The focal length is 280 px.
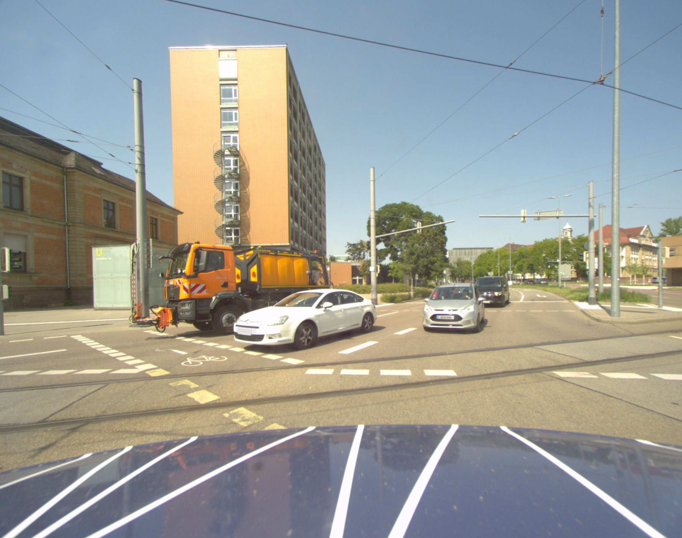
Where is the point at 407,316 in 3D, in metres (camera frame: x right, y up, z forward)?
(3.92, -2.73, 15.56)

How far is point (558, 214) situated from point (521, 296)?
52.4 ft

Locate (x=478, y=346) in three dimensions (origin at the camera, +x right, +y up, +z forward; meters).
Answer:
(3.77, -2.12, 7.18)

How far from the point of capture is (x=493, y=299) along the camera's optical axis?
53.4 ft

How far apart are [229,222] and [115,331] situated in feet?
106

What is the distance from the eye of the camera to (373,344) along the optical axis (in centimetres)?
810

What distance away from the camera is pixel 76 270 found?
2392cm

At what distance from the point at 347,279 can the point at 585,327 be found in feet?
128

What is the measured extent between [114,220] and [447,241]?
51.8 meters

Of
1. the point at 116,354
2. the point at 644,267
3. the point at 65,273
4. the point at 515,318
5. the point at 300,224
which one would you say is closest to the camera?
the point at 116,354

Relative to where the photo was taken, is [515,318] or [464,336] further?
[515,318]

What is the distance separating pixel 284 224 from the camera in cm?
4407

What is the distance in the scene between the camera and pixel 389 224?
68654 mm

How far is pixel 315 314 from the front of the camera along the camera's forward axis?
23.5 feet

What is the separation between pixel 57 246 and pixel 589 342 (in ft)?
108

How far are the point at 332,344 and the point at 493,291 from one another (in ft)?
43.6

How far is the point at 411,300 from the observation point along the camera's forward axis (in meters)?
26.2

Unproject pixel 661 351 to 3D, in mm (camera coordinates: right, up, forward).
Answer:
(7578, -1931, 5862)

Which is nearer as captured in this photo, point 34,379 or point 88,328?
point 34,379

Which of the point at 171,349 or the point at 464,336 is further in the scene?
the point at 464,336

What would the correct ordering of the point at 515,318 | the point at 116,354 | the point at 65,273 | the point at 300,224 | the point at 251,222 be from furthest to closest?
the point at 300,224 > the point at 251,222 > the point at 65,273 > the point at 515,318 > the point at 116,354

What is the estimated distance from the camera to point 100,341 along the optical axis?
10118 millimetres

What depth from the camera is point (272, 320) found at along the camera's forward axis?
6.59m
